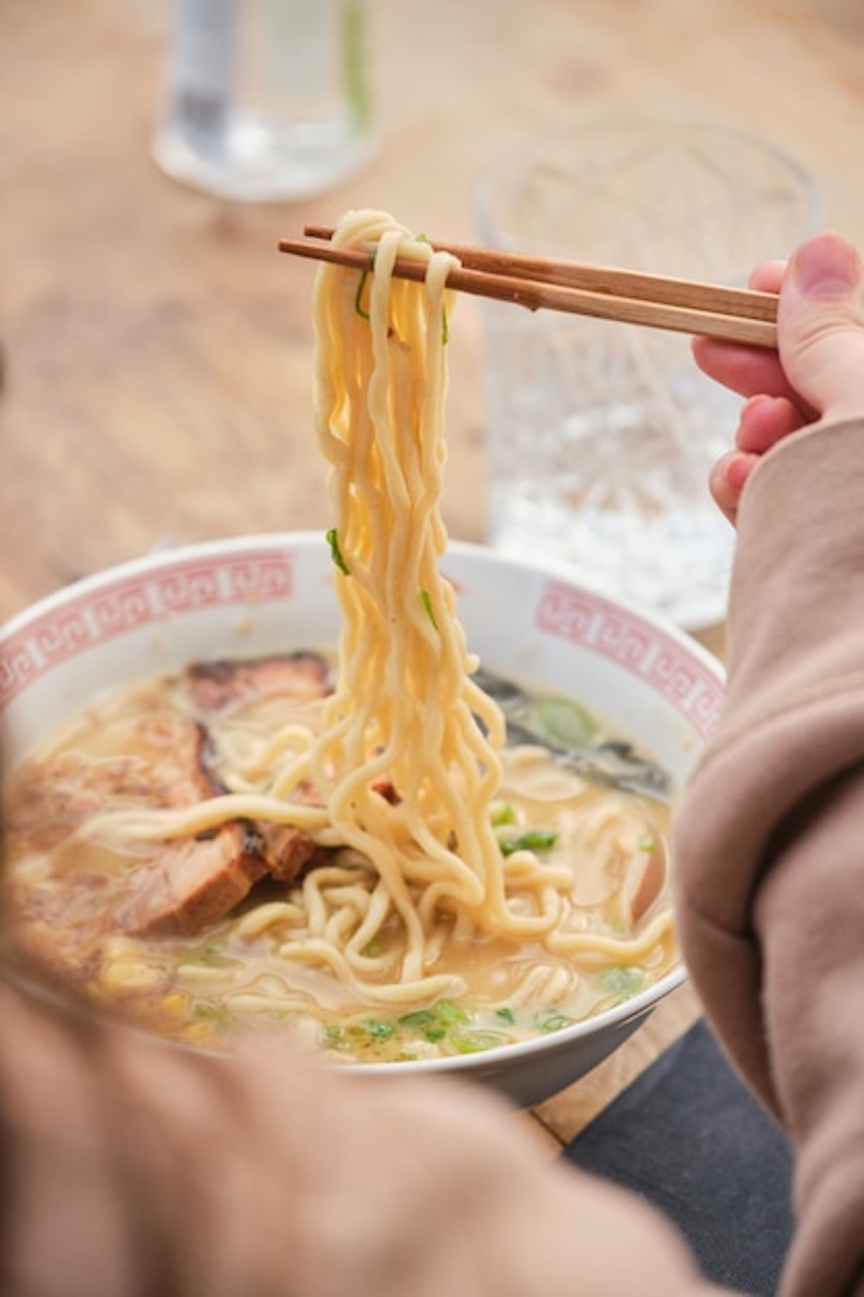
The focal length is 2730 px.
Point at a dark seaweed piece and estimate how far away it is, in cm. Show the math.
Location: (583, 757)
Opposite edges: (475, 680), (668, 796)
Apparent size = √((668 - 475)² + (796 - 680)²) = 225 px
True size ≈ 5.9 cm
Depth = focal length · true size / apparent size = 2730 · 5.9 / 225 = 71.6 cm
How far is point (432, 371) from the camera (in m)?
0.624
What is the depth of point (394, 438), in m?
0.631
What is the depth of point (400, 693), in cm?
65.1
